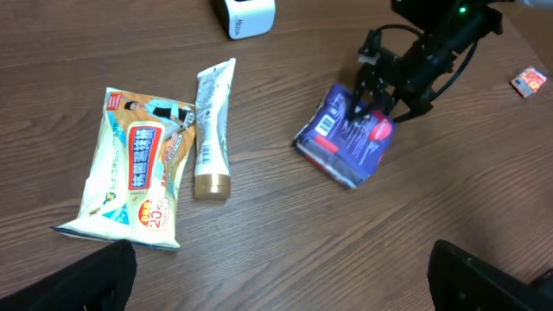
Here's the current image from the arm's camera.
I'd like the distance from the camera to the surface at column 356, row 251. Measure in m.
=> About 0.426 metres
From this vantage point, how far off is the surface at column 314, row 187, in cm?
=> About 44.5 centimetres
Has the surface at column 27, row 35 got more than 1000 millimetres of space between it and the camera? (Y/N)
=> N
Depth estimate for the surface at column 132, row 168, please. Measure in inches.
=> About 13.9 inches
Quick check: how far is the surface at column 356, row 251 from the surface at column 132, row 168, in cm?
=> About 33.8 centimetres
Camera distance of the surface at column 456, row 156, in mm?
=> About 552 millimetres
